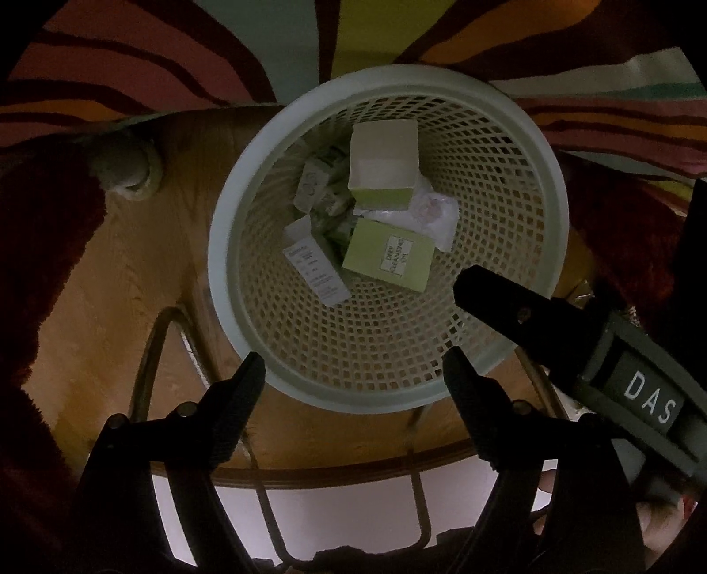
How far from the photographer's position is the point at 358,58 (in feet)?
0.296

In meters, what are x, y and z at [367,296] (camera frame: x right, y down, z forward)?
(0.017, 0.010, 0.329)

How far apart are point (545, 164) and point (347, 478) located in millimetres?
921

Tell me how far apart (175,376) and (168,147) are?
0.446m

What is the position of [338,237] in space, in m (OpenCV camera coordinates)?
(-0.016, -0.053, 0.284)

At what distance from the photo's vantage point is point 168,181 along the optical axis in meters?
0.287

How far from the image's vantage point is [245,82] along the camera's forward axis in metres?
0.115

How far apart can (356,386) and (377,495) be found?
0.735m

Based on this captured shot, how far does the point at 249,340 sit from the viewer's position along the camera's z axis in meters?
0.161

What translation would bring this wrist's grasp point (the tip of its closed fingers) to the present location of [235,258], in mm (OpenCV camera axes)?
(-63, -51, 6)

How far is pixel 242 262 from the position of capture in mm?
155

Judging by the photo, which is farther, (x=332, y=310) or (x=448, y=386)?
(x=332, y=310)

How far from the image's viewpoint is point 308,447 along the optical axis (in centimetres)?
66.9

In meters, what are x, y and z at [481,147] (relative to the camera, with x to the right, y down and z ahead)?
(0.097, -0.106, 0.169)

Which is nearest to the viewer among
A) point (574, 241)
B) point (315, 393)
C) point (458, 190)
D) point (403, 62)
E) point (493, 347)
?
point (403, 62)

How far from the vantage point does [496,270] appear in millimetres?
234

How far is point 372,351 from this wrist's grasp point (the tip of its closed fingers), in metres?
0.136

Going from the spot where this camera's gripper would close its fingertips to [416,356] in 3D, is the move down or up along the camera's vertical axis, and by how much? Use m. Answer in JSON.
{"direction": "down", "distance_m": 0.031}

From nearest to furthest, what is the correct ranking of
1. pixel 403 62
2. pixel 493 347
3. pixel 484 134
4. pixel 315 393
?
pixel 403 62, pixel 484 134, pixel 315 393, pixel 493 347

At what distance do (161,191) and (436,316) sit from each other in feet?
1.281

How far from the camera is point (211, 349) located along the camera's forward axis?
17.51 inches

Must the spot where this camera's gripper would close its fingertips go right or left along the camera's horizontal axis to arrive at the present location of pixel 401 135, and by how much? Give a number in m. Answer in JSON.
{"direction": "right", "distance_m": 0.034}

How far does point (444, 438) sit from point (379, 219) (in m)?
0.809

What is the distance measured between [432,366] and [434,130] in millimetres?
209

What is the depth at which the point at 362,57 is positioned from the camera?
88 millimetres

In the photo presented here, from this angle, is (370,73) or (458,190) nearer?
(370,73)
